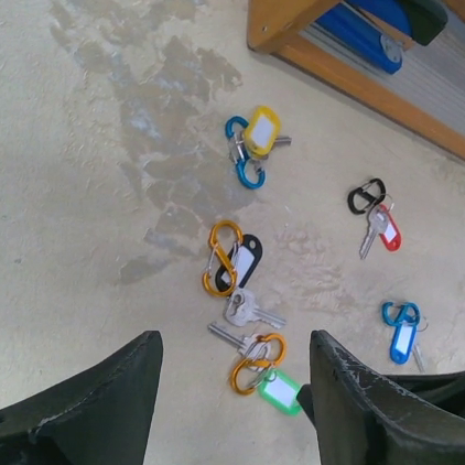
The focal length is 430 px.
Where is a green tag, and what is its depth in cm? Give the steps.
Location: (279, 390)
Edges: (273, 406), (293, 380)
Size in the image = sqrt((293 - 273)^2 + (406 - 380)^2) = 33 px
Actual size: about 2.3 cm
Depth = focal length * actual size / size in the image = 430 * 2.3 / 33 = 30.0 cm
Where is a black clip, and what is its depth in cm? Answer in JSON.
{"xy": [359, 192], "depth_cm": 37.3}
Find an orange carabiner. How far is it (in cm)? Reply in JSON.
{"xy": [217, 252], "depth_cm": 28.1}
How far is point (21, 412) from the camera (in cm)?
7.8
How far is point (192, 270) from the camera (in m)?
0.273
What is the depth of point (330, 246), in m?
0.350
